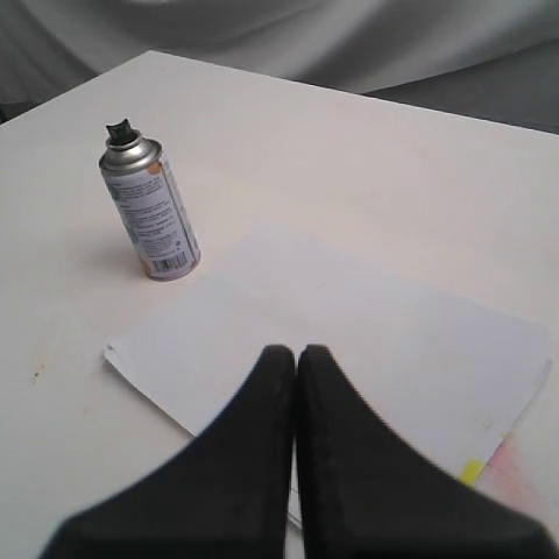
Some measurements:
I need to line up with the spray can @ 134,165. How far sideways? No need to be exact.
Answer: Left by 13 cm
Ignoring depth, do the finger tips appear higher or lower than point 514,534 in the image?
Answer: Higher
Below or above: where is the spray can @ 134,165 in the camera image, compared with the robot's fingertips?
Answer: Above
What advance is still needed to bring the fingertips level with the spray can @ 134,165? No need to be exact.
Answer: Approx. 39 cm
